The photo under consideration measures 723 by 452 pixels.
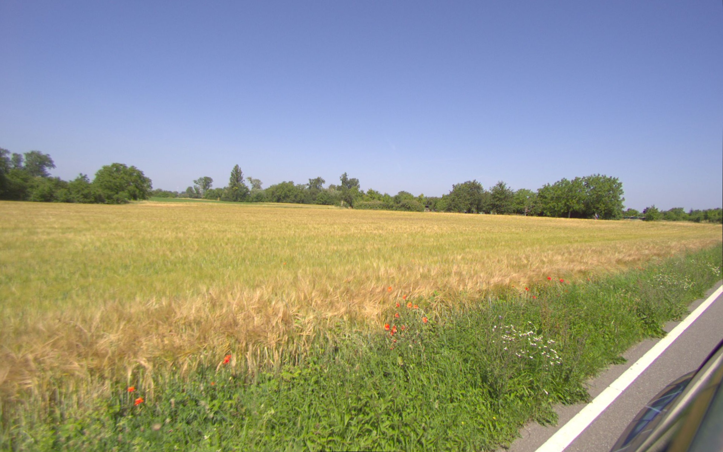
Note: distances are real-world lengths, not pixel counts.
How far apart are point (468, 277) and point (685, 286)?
436 centimetres

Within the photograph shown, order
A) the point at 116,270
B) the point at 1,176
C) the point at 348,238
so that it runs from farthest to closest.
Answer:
the point at 1,176, the point at 348,238, the point at 116,270

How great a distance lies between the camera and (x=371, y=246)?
13.7 metres

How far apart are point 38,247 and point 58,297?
6.75 m

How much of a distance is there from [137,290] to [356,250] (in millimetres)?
7256

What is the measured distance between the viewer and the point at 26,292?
5728 mm

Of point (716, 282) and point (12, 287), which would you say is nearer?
point (12, 287)

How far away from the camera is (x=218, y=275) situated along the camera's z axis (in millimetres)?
7294

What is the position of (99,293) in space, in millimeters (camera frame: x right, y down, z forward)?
(-3946, 1068, 5741)

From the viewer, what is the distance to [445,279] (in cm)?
691

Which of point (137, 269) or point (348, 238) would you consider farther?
point (348, 238)

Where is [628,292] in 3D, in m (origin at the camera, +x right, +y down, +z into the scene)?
(4.90, 1.23, 6.73)

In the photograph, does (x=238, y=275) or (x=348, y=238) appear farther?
(x=348, y=238)

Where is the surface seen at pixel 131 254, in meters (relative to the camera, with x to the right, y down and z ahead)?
(-6.06, 0.84, 10.05)

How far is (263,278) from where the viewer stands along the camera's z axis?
6368 millimetres

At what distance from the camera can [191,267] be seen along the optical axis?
860 centimetres

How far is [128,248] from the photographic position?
11239 mm

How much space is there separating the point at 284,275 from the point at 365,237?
35.6 feet

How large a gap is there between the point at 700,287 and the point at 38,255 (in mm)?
15228

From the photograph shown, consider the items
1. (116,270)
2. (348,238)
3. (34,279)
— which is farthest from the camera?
(348,238)

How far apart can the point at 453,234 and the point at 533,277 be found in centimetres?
1538

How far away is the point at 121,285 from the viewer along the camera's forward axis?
6.71 m

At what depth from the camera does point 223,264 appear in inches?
362
